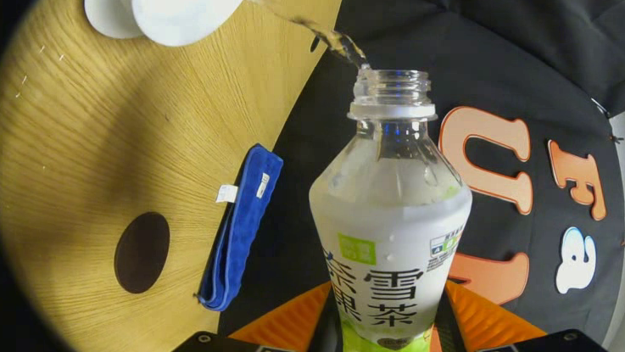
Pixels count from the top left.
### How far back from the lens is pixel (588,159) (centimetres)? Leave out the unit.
61.8

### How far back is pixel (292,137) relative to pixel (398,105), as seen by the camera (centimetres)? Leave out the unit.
53.3

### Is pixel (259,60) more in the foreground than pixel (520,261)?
Yes

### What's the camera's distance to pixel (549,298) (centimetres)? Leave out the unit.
46.0

